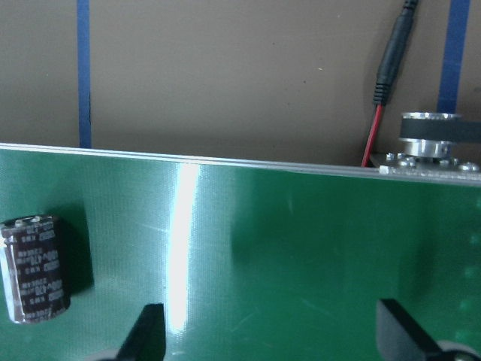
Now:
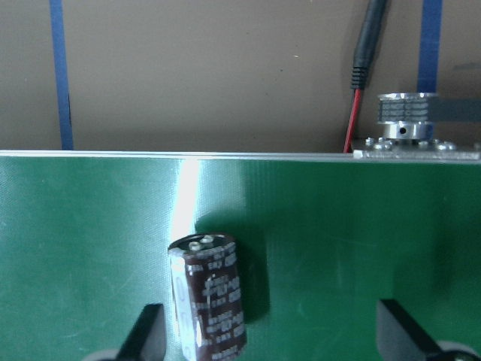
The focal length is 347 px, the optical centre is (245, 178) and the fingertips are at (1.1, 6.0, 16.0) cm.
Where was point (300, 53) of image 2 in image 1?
[324, 66]
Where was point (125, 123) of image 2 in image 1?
[145, 124]
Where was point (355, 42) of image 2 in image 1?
[379, 59]
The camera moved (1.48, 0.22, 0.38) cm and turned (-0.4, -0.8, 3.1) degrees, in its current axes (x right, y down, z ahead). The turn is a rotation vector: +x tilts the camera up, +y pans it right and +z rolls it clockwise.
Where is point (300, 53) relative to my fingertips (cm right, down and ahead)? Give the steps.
Same point in image 1: (324, 66)
Lens distortion: small
Without the rotation = (324, 66) rotated by (0.4, 0.8, -3.1) degrees = (323, 59)
Parallax in x = 323 - 300 = 23 px
Pixels from centre = 323 - 245 = 78 px
Depth = (focal length * move right - pixels from centre * move ahead) / parallax = (347 * 1.48 - 78 * 0.38) / 23 = (513.56 - 29.64) / 23 = 483.92 / 23 = 21.0 cm
Right of the camera = (x - centre x) * depth / focal length = (300 - 245) * 21.0 / 347 = 3.3 cm
Down from the camera = (y - centre y) * depth / focal length = (53 - 178) * 21.0 / 347 = -7.6 cm
Offset = (right, down, depth) - fingertips = (3.3, -7.6, 21.0) - (1.1, 6.0, 16.0) = (2.2, -13.6, 5.0) cm
Between the fingers? no
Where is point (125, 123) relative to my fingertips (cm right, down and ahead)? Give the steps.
Same point in image 1: (145, 124)
Lens distortion: small
Without the rotation = (145, 124) rotated by (0.4, 0.8, -3.1) degrees = (147, 127)
Parallax in x = 147 - 125 = 22 px
Pixels from centre = 147 - 245 = -98 px
Depth = (focal length * move right - pixels from centre * move ahead) / parallax = (347 * 1.48 - (-98) * 0.38) / 22 = (513.56 - (-37.24)) / 22 = 550.8 / 22 = 25.0 cm
Right of the camera = (x - centre x) * depth / focal length = (125 - 245) * 25.0 / 347 = -8.6 cm
Down from the camera = (y - centre y) * depth / focal length = (123 - 178) * 25.0 / 347 = -4.0 cm
Offset = (right, down, depth) - fingertips = (-8.6, -4.0, 25.0) - (1.1, 6.0, 16.0) = (-9.7, -10.0, 9.0) cm
Between the fingers? no
